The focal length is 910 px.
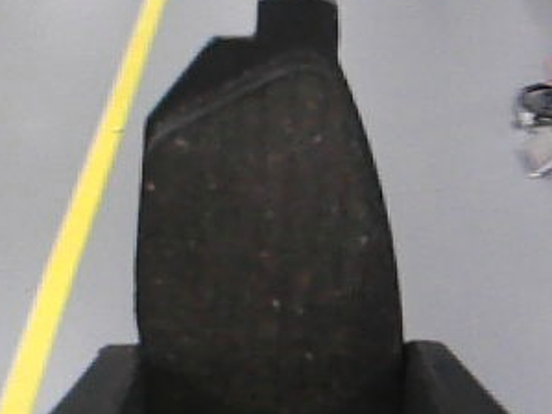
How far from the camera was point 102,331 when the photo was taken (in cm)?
157.4

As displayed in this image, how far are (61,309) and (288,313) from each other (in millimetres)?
1566

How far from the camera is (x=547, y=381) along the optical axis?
1.439 metres

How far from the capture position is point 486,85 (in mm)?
2151

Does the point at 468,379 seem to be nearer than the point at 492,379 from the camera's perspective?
Yes

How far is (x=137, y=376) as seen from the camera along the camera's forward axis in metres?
0.114

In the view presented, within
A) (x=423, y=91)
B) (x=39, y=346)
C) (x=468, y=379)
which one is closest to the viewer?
(x=468, y=379)

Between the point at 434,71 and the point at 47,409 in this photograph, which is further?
the point at 434,71

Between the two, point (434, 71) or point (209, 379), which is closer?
point (209, 379)

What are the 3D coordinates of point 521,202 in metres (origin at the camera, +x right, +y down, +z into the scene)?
(0.481, -0.009, 1.794)

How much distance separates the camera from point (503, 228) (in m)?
1.738

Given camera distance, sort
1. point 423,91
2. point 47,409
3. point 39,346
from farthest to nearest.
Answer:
1. point 423,91
2. point 39,346
3. point 47,409

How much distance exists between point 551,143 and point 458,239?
1.187ft

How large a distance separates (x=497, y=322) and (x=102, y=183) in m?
0.866

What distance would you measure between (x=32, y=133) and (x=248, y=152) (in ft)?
6.766

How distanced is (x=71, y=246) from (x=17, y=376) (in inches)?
12.95

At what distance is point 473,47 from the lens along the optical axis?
7.540 ft

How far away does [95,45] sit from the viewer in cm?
243.2

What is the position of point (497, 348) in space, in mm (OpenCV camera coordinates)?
(360, 231, 1497)

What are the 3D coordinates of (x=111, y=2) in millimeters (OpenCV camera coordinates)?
(-480, -596, 2648)

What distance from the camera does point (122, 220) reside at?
1.811 metres

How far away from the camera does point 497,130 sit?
6.568ft

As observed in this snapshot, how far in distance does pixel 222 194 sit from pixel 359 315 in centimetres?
2.4
